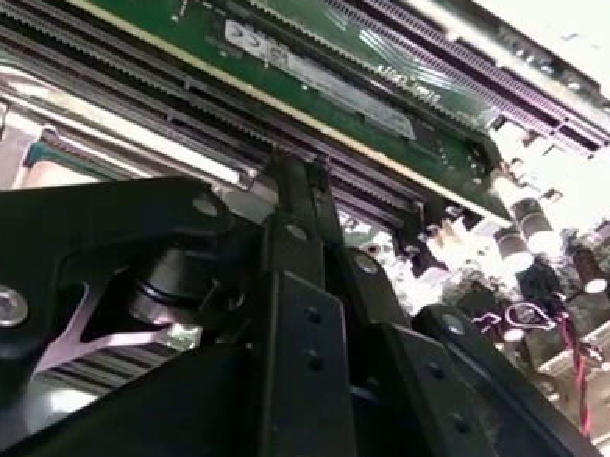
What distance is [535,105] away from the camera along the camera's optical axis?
0.15 metres

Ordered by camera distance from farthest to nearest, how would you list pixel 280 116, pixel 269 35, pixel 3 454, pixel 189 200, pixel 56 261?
pixel 280 116
pixel 269 35
pixel 189 200
pixel 56 261
pixel 3 454

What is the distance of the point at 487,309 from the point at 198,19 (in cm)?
12.5

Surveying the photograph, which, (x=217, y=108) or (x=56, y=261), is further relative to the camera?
(x=217, y=108)

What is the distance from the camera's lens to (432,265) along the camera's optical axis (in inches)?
6.60

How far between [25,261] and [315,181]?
0.08 meters

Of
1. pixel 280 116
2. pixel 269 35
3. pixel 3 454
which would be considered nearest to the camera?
pixel 3 454

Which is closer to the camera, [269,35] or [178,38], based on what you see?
[178,38]

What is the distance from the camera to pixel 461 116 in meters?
0.16

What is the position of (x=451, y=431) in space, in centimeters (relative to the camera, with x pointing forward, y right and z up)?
(8.2, 1.9, -2.6)

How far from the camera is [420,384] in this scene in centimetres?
8.9

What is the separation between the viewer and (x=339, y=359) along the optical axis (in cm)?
8.5

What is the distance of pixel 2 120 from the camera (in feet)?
0.48

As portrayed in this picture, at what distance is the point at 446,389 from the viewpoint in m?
0.09

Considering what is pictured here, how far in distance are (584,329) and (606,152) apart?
0.06 meters

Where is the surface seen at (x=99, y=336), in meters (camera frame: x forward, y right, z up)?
(0.098, -0.034, -0.018)

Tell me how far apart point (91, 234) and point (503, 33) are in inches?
2.37

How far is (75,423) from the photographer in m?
0.07

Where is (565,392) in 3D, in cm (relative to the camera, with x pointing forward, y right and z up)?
(20.9, 8.4, -5.3)

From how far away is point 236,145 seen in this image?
0.16 meters

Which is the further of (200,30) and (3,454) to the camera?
(200,30)

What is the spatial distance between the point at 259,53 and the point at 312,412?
0.249 feet
